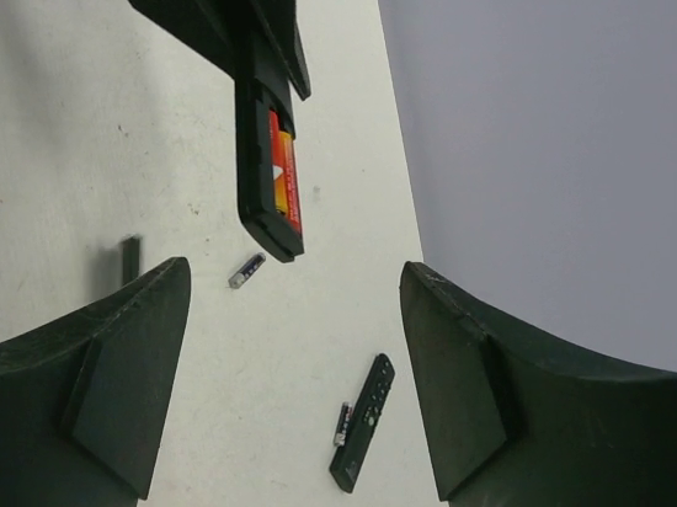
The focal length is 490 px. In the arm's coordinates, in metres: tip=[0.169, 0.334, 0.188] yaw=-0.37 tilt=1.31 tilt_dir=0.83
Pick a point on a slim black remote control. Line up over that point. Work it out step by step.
Slim black remote control: at (347, 460)
Going straight down, the gripper lands at: (12, 297)
Offset right in the picture ≈ 0.333 m
Offset up in the picture ≈ -0.140 m
Picture right, in the arm's axes = (cos(yaw), sin(yaw)) = (cos(-0.37), sin(-0.37)) = (0.932, -0.362)
Picture up, in the arm's axes = (-sin(yaw), cos(yaw)) = (0.362, 0.932)
Move = offset right · picture right + offset up · picture up = 0.333 · (0.932, -0.362) + (-0.140) · (0.362, 0.932) = (0.260, -0.251) m
New position = tip + move = (0.169, 0.334) + (0.260, -0.251) = (0.429, 0.083) m
Length of the move = √(0.260² + (-0.251)²) = 0.361 m
Lined up already (within 0.02 m)? 0.361 ≥ 0.02, so no
